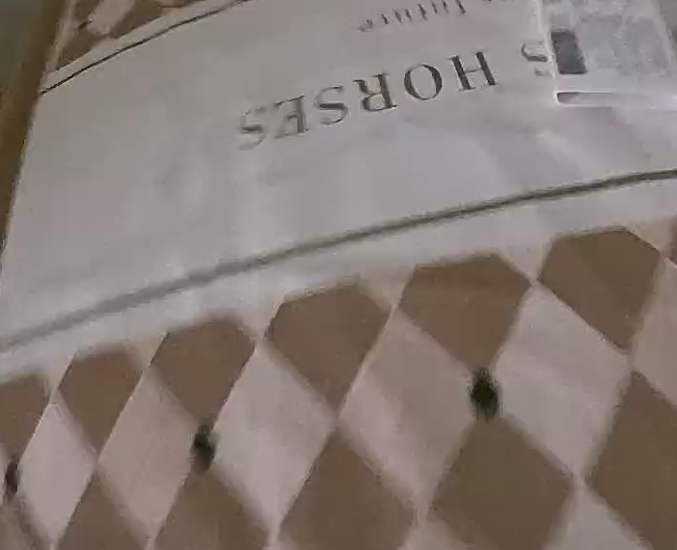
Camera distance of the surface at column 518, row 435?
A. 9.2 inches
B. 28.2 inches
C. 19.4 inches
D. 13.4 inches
A
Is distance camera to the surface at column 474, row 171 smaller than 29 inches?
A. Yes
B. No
A
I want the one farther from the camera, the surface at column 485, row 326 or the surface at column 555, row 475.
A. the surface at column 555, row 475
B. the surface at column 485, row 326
B
